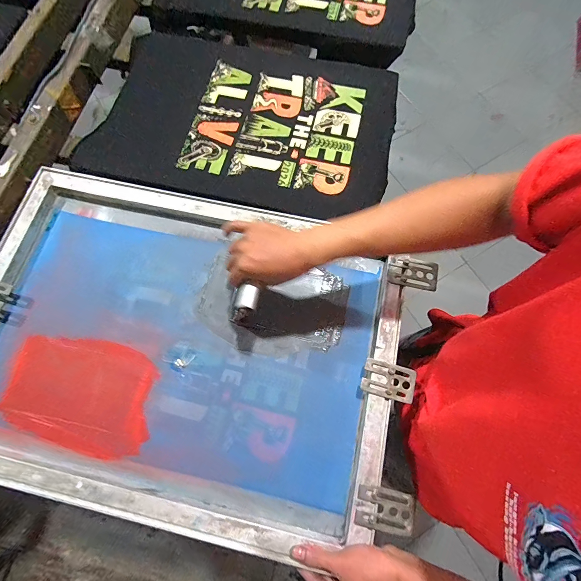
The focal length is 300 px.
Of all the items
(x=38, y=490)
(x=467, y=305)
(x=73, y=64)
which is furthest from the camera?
(x=467, y=305)

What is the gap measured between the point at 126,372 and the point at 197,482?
208 millimetres

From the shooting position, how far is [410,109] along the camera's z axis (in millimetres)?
1822

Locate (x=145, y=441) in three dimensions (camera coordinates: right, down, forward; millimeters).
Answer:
(-223, 232, 463)

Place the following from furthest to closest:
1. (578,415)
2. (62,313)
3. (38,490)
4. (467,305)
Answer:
(467,305), (62,313), (38,490), (578,415)

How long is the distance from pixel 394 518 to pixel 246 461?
22.2 cm

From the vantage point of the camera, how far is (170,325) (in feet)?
1.70

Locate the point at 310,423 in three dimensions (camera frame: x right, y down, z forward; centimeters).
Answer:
(3.1, 21.0, 47.5)

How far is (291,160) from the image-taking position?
62.3 cm

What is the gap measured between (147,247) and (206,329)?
200 millimetres

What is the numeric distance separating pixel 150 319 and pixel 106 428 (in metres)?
0.18

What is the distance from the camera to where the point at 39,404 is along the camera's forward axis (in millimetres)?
484

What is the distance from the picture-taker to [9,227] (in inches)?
21.53

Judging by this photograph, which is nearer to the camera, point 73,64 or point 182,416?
point 182,416

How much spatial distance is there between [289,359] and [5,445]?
1.479ft

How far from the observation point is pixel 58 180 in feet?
1.88

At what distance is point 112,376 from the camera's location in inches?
19.57

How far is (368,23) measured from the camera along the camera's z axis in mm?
737

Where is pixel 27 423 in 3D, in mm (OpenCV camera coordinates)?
(-413, 208, 474)

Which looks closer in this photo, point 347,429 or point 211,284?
point 347,429

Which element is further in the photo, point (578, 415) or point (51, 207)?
point (51, 207)

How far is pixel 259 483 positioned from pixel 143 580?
1.22 meters

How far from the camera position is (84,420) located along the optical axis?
47.6cm
